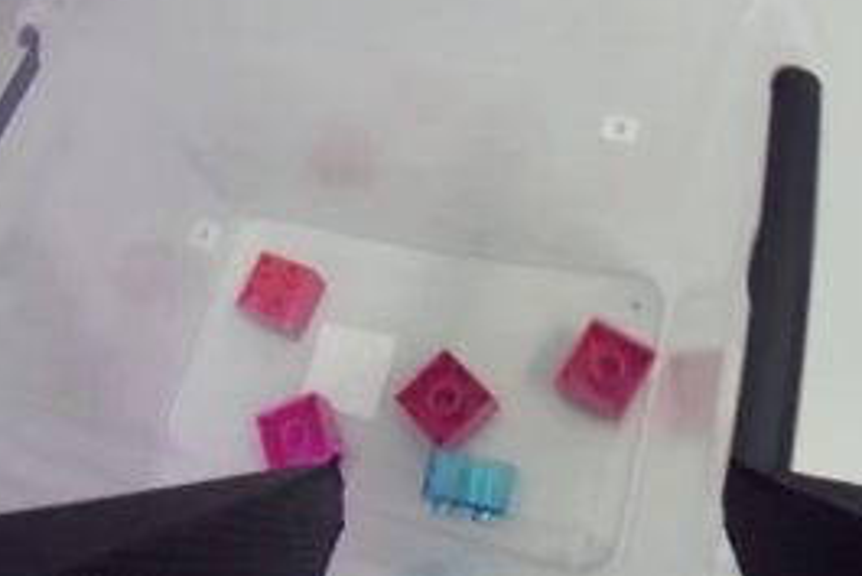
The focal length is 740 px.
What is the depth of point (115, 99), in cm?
28.4
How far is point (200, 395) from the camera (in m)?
0.344
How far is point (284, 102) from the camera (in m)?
0.281
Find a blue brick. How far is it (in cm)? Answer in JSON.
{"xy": [476, 486], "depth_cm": 26.7}
